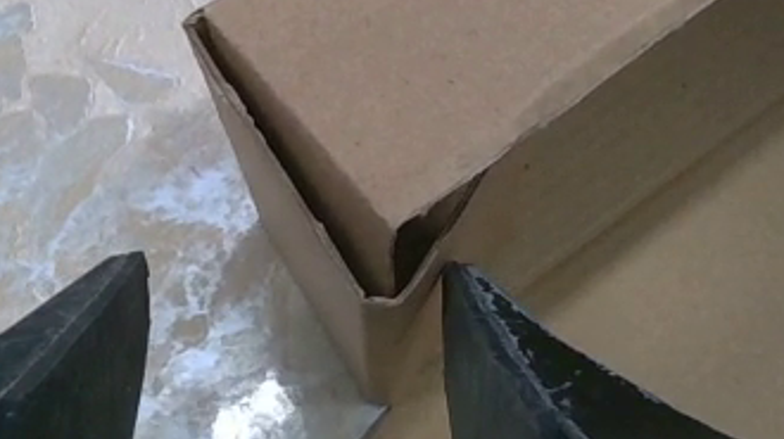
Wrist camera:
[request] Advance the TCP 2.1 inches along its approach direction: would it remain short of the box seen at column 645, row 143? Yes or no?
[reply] yes
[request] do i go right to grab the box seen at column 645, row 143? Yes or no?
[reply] yes
